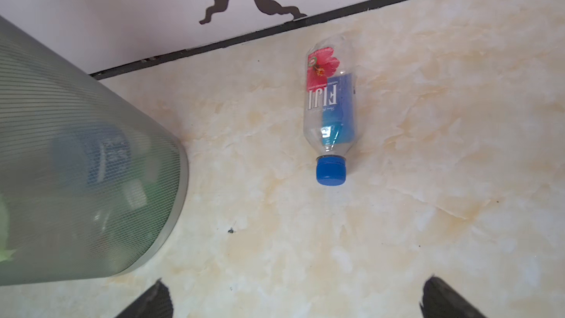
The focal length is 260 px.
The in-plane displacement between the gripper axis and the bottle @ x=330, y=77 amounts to 4.2cm right and 2.2cm up.
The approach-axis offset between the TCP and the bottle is 22.3cm.
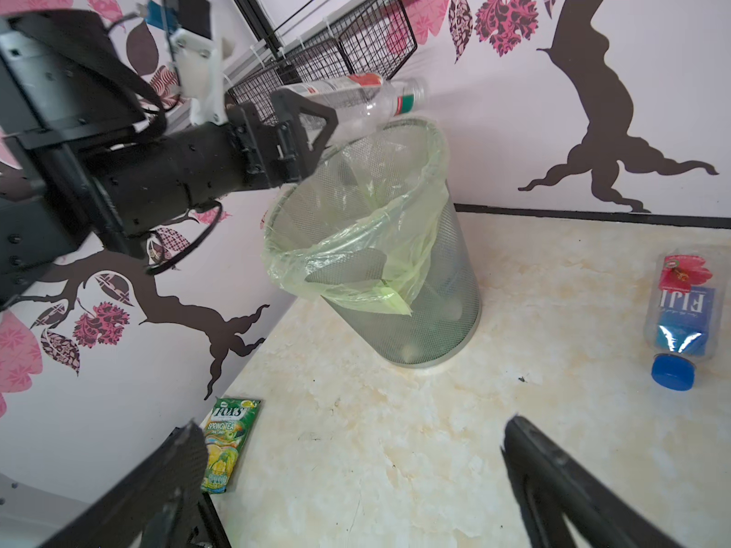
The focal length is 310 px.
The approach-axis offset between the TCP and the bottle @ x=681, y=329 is 19.3cm.
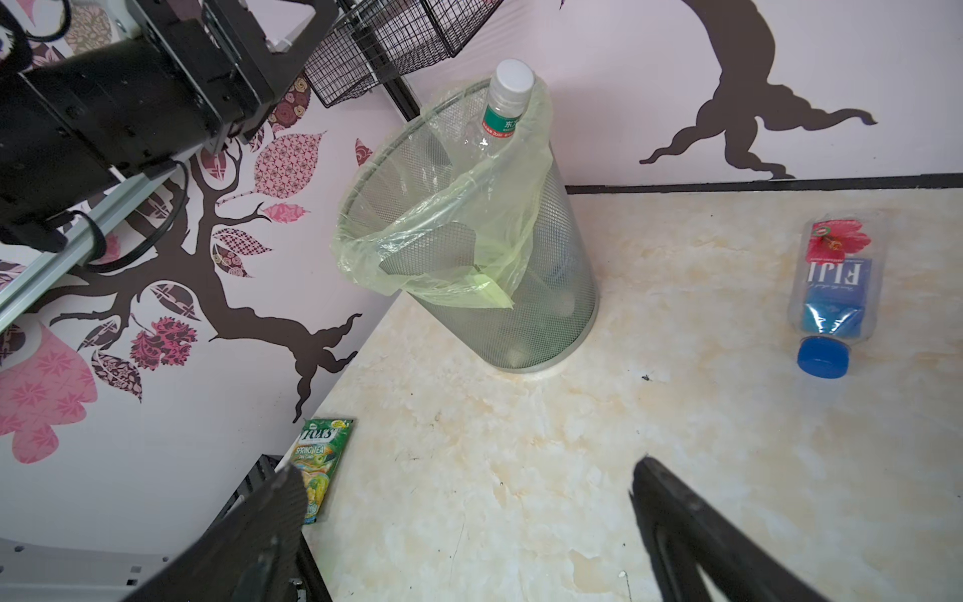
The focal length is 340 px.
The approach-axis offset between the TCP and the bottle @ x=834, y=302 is 19.5cm.
